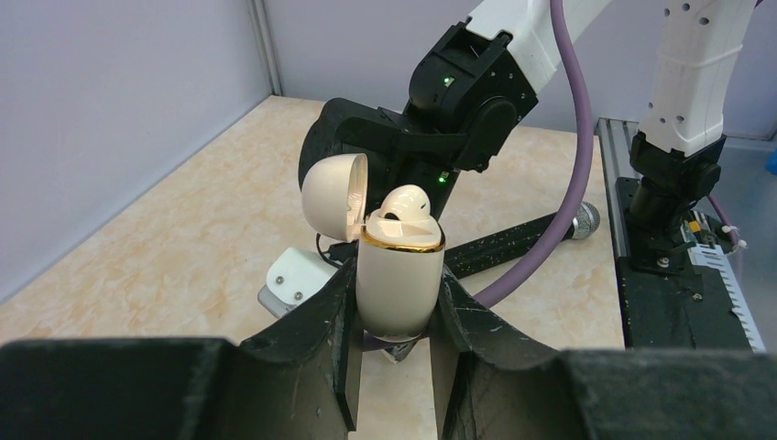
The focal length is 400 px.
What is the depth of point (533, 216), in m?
0.57
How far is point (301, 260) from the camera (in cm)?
28.0
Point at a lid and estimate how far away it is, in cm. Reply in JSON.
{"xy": [335, 179], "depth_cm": 9.4}
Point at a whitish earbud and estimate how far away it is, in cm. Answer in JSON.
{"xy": [406, 202], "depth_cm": 10.5}
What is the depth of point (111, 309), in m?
0.47
